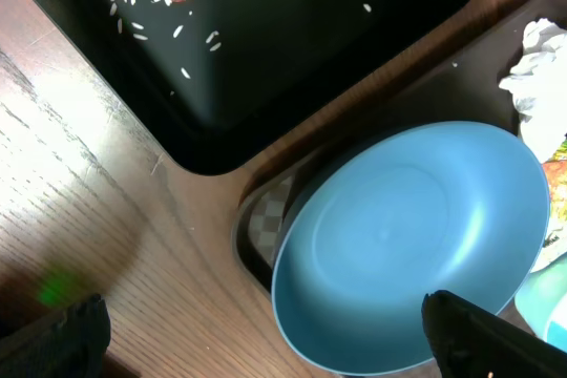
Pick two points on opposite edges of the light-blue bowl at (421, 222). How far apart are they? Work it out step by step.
True size ~ 19.6 cm
Edges: (282, 333), (535, 159)
Size in pixels = sqrt((535 - 282)**2 + (333 - 159)**2) = 307 px
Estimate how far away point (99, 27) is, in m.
0.17
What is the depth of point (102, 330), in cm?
9.6
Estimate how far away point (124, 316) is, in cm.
25.6
